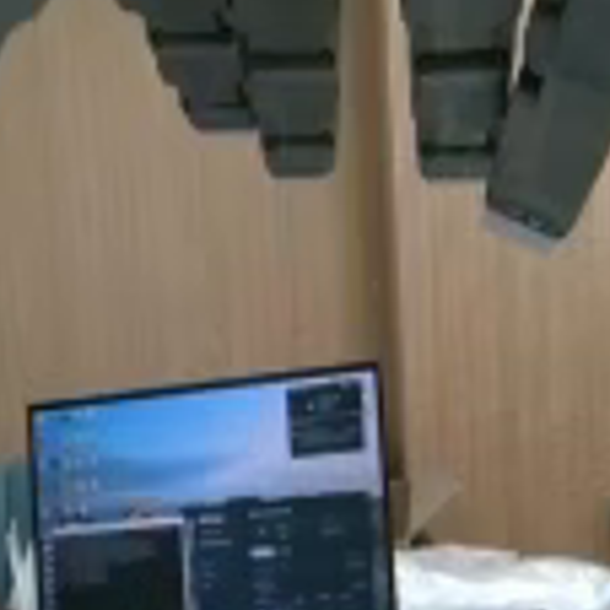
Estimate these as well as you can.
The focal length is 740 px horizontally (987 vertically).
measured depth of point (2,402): 2.72m
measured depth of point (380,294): 2.83m
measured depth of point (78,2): 2.74m
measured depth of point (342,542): 1.06m
